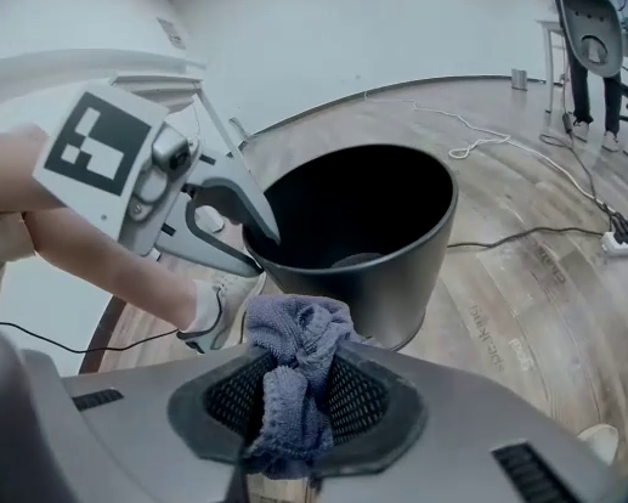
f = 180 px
distance camera to the point at (350,383):
0.075 m
the bunched blue-grey cloth near (296,335) → the point at (130,227) length:
0.141 m
depth at the bunched blue-grey cloth near (296,335):
0.096 m
the point at (210,185) distance from lens:
0.140 m
the point at (167,266) depth value:
0.751 m
the point at (269,383)/the point at (259,343) farther from lens:
the point at (259,343)
the point at (242,145) observed depth:
2.505 m
